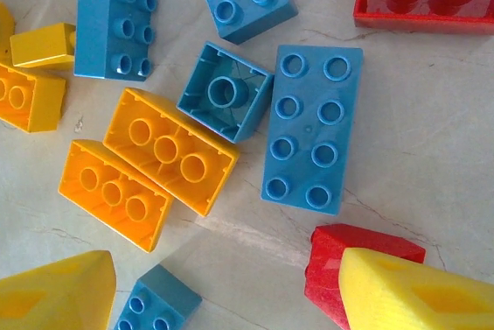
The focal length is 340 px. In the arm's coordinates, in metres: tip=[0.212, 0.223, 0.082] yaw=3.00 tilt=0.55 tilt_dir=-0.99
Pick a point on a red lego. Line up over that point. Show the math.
Red lego: at (330, 239)
Going straight down, the gripper lands at: (284, 205)
Error right in the image ≈ 0.022 m
Error up in the image ≈ -0.008 m
Image right, in the arm's axes = (cos(yaw), sin(yaw)) = (cos(3.00), sin(3.00)) = (-0.990, 0.141)
Image up, in the arm's axes = (-sin(yaw), cos(yaw)) = (-0.141, -0.990)
Move = error right × image right + error up × image up = 0.022 × (-0.990, 0.141) + (-0.008) × (-0.141, -0.990) = (-0.021, 0.011) m
Target = tip + move = (0.212, 0.223) + (-0.021, 0.011) = (0.191, 0.234) m
Distance to move = √((-0.021)² + 0.011²) = 0.024 m
Lined up before moving (within 0.02 m)? 0.024 ≥ 0.02, so no
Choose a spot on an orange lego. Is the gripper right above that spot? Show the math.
Orange lego: at (191, 162)
Going straight down, the gripper lands at: (284, 205)
Error right in the image ≈ -0.038 m
Error up in the image ≈ 0.021 m
Image right, in the arm's axes = (cos(yaw), sin(yaw)) = (cos(3.00), sin(3.00)) = (-0.990, 0.141)
Image up, in the arm's axes = (-sin(yaw), cos(yaw)) = (-0.141, -0.990)
Move = error right × image right + error up × image up = -0.038 × (-0.990, 0.141) + 0.021 × (-0.141, -0.990) = (0.035, -0.026) m
Target = tip + move = (0.212, 0.223) + (0.035, -0.026) = (0.247, 0.197) m
Distance to move = √(0.035² + (-0.026)²) = 0.044 m
Lined up (within 0.02 m)? 0.044 ≥ 0.02, so no
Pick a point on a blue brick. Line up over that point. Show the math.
Blue brick: at (248, 0)
Going straight down, the gripper lands at: (284, 205)
Error right in the image ≈ -0.009 m
Error up in the image ≈ 0.088 m
Image right, in the arm's axes = (cos(yaw), sin(yaw)) = (cos(3.00), sin(3.00)) = (-0.990, 0.141)
Image up, in the arm's axes = (-sin(yaw), cos(yaw)) = (-0.141, -0.990)
Move = error right × image right + error up × image up = -0.009 × (-0.990, 0.141) + 0.088 × (-0.141, -0.990) = (-0.003, -0.088) m
Target = tip + move = (0.212, 0.223) + (-0.003, -0.088) = (0.209, 0.135) m
Distance to move = √((-0.003)² + (-0.088)²) = 0.088 m
Lined up before moving (within 0.02 m)? 0.088 ≥ 0.02, so no
